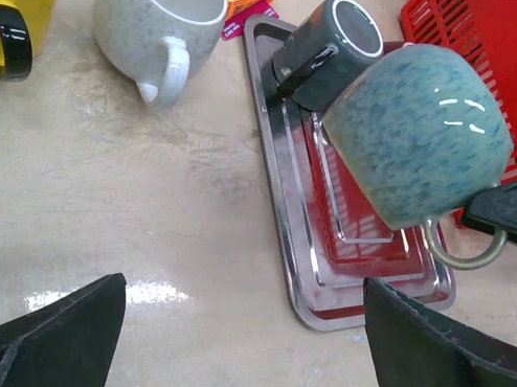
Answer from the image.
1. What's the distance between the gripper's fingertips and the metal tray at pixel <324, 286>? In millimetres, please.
257
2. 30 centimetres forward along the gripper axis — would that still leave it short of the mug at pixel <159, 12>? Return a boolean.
false
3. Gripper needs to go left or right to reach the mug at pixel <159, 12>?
left
